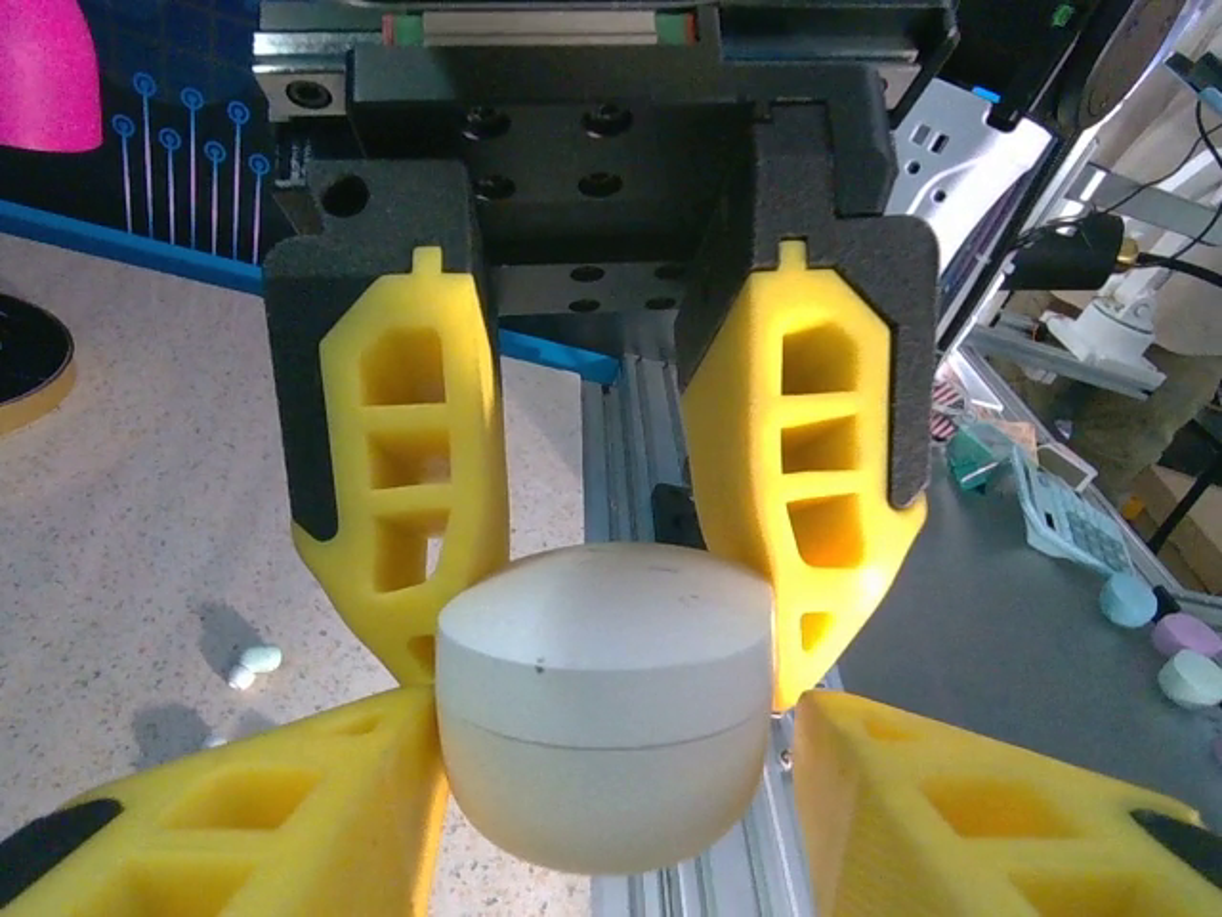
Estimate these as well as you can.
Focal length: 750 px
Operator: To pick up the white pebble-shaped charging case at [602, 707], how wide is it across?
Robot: Approximately 3.6 cm.
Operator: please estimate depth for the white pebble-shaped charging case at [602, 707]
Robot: Approximately 7.0 cm.
